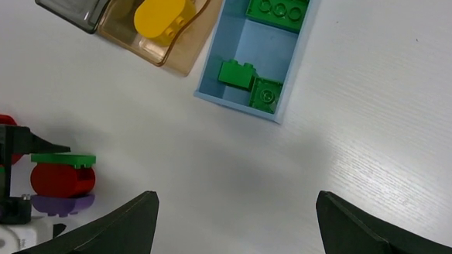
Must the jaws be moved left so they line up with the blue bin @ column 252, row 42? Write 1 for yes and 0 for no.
0
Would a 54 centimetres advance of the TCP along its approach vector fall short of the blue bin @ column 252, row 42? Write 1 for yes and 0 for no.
0
